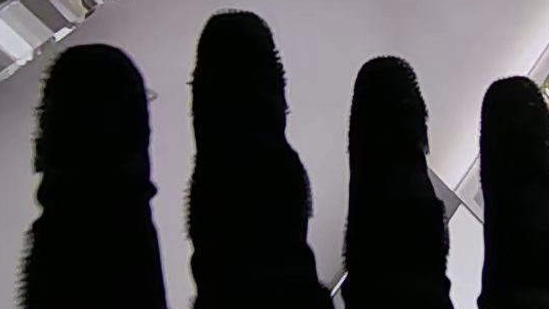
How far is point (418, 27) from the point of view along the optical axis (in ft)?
1.728

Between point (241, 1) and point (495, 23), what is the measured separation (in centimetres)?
27.6

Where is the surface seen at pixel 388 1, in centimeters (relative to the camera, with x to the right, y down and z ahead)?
(11.1, -14.8, 51.9)

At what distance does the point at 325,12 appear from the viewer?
497mm

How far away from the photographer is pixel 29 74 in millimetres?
432

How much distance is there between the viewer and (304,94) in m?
0.483

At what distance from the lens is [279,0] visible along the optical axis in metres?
0.486

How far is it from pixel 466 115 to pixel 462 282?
15.7 centimetres

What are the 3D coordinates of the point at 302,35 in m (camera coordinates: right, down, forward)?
(0.026, -0.106, 0.488)

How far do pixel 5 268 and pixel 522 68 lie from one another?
49.6 centimetres

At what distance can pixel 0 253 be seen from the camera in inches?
16.40

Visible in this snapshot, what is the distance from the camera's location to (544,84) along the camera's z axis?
583 mm

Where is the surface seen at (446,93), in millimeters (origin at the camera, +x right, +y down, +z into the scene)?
(170, -59, 529)

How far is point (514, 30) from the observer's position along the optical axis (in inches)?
22.38

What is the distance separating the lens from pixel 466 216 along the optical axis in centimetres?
50.8

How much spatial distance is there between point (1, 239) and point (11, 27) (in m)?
0.149
